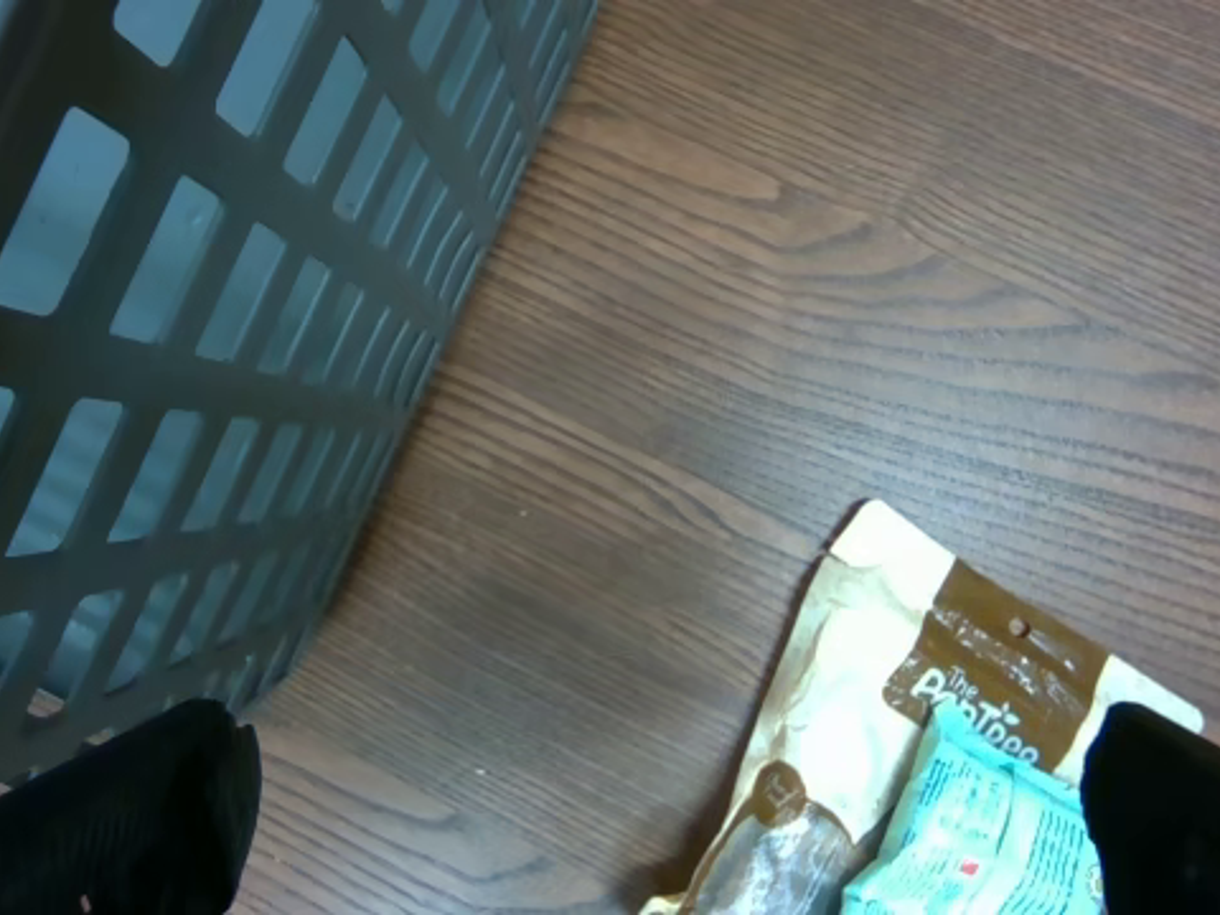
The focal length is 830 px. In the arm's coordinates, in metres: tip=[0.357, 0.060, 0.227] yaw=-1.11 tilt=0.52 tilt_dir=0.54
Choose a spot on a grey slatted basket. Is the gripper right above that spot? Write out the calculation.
Grey slatted basket: pixel (47, 588)
Going straight down, the gripper lands at: (664, 581)
Gap right in the picture ≈ -0.102 m
Gap up in the picture ≈ 0.014 m
Picture right, in the arm's axes = (cos(yaw), sin(yaw)) = (cos(-1.11), sin(-1.11)) = (0.445, -0.896)
Picture up, in the arm's axes = (-sin(yaw), cos(yaw)) = (0.896, 0.445)
Move = gap right * picture right + gap up * picture up = -0.102 * (0.445, -0.896) + 0.014 * (0.896, 0.445) = (-0.033, 0.098) m
Goal = tip + move = (0.357, 0.060) + (-0.033, 0.098) = (0.324, 0.158) m
Distance to move = sqrt((-0.033)^2 + 0.098^2) = 0.103 m
Lined up (within 0.02 m)? 0.103 >= 0.02, so no
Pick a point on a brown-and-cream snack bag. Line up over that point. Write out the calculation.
Brown-and-cream snack bag: pixel (918, 636)
Going straight down, the gripper lands at: (664, 581)
Gap right in the picture ≈ 0.096 m
Gap up in the picture ≈ -0.019 m
Picture right, in the arm's axes = (cos(yaw), sin(yaw)) = (cos(-1.11), sin(-1.11)) = (0.445, -0.896)
Picture up, in the arm's axes = (-sin(yaw), cos(yaw)) = (0.896, 0.445)
Move = gap right * picture right + gap up * picture up = 0.096 * (0.445, -0.896) + (-0.019) * (0.896, 0.445) = (0.026, -0.094) m
Goal = tip + move = (0.357, 0.060) + (0.026, -0.094) = (0.383, -0.034) m
Distance to move = sqrt(0.026^2 + (-0.094)^2) = 0.098 m
Lined up before the move (within 0.02 m)? 0.098 >= 0.02, so no
